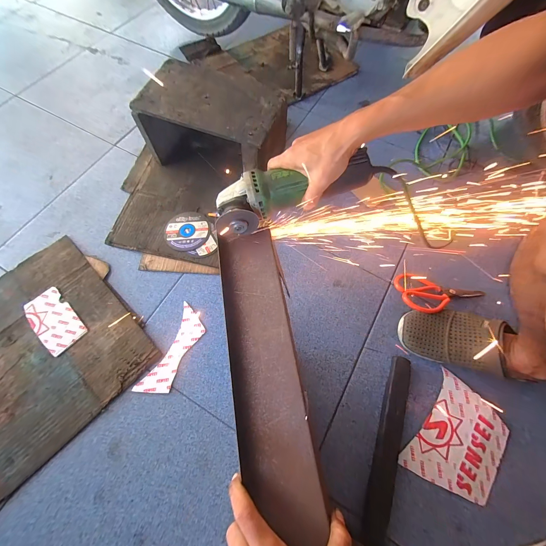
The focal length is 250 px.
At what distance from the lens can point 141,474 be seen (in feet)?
1.354

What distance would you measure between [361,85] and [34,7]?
1328mm

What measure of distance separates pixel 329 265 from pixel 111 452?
20.82 inches

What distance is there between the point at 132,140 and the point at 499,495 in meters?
1.104

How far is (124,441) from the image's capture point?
431mm

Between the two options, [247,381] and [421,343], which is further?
[421,343]

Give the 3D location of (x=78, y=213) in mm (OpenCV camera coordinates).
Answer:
(-473, -145, 612)

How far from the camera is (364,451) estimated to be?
1.398 feet

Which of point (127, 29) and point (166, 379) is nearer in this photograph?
point (166, 379)

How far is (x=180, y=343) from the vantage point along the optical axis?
49.1 cm

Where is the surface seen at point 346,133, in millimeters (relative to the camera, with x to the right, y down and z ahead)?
(93, -177, 318)

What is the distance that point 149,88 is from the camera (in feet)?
1.774

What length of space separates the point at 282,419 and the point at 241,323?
131mm

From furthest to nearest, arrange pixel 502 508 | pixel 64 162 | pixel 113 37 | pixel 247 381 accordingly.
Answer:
pixel 113 37 > pixel 64 162 > pixel 502 508 > pixel 247 381

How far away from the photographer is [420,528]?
0.398 metres

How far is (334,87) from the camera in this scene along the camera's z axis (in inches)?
31.72

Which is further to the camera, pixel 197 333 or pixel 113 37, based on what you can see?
pixel 113 37

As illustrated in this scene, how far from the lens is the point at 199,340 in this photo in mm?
495

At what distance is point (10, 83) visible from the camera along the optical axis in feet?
2.664

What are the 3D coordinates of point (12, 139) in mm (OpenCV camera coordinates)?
(-742, -380, 716)

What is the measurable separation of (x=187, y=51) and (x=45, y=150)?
54.9cm

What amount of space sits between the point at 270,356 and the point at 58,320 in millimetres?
454

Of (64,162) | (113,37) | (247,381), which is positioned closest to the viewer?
(247,381)
